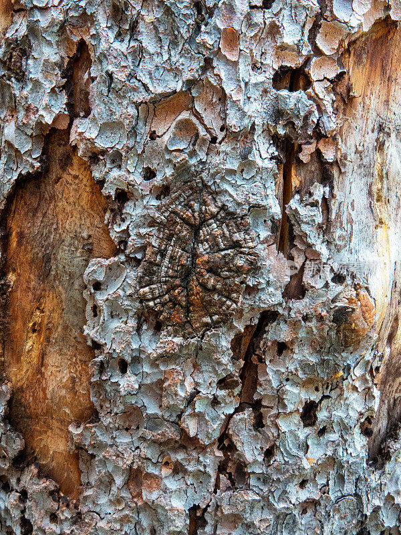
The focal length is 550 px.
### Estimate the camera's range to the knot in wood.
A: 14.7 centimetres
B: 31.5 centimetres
B

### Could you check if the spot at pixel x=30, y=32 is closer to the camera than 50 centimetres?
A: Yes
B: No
A

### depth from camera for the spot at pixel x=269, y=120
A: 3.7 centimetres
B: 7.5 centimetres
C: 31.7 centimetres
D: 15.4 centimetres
C

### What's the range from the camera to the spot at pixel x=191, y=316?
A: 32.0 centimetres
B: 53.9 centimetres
A

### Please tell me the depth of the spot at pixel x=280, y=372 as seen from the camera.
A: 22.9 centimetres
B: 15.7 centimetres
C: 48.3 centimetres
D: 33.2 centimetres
D

